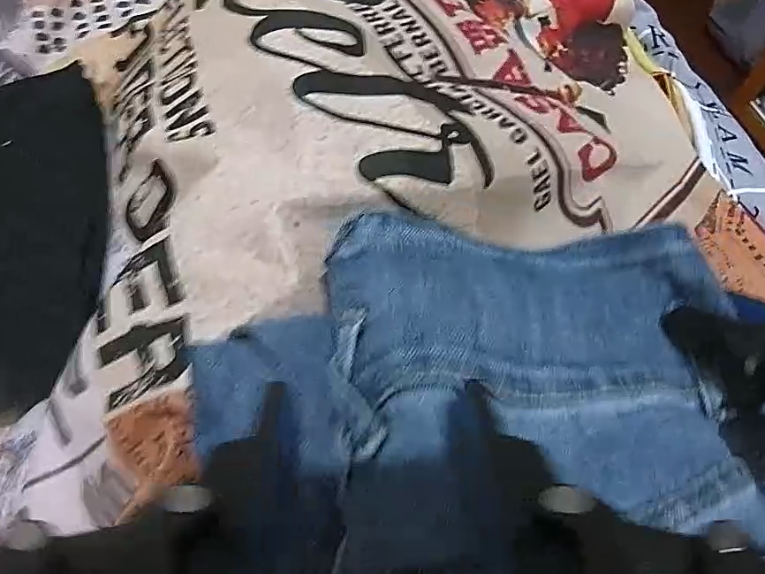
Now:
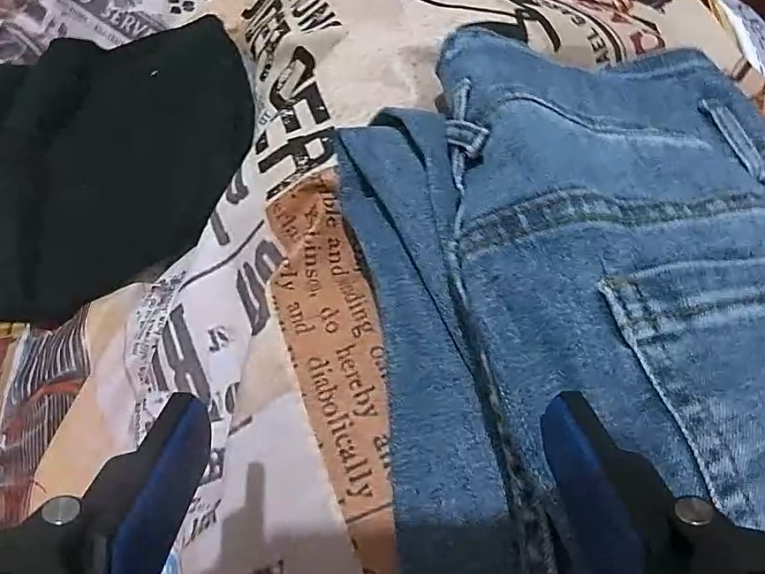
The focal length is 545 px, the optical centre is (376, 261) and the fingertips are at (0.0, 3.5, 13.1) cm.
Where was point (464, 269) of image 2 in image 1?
out of view
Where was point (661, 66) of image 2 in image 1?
[626, 249]
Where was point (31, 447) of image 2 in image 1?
out of view
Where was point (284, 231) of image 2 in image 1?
[129, 457]
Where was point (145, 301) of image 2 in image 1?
out of view
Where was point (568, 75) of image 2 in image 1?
[507, 279]
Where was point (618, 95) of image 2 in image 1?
[568, 308]
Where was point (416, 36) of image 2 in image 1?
[305, 174]
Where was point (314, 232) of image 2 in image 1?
[165, 469]
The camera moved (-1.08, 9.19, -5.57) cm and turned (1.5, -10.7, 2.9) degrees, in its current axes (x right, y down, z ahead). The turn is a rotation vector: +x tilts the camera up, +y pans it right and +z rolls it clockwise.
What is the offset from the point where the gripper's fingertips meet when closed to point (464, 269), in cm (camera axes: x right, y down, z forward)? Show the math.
In image 1: out of view, so can't triangulate
Depth ≈ 15.8 cm
Right of the camera = (x - centre x) × depth / focal length = (464 - 376) × 15.8 / 545 = 2.6 cm
Down from the camera = (y - centre y) × depth / focal length = (269 - 261) × 15.8 / 545 = 0.2 cm
From the fingertips = (right, down, depth) - fingertips = (2.6, 0.2, 15.8) - (0.0, 3.5, 13.1) = (2.6, -3.3, 2.7) cm
Between the fingers? no
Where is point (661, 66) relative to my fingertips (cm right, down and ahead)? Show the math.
In image 1: (626, 249)
Lens distortion: too large to triangulate
Depth ≈ 23.2 cm
Right of the camera ≈ 14.2 cm
Down from the camera ≈ -9.7 cm
From the fingertips = (right, down, depth) - fingertips = (14.2, -9.7, 23.2) - (0.0, 3.5, 13.1) = (14.2, -13.2, 10.1) cm
Between the fingers? no
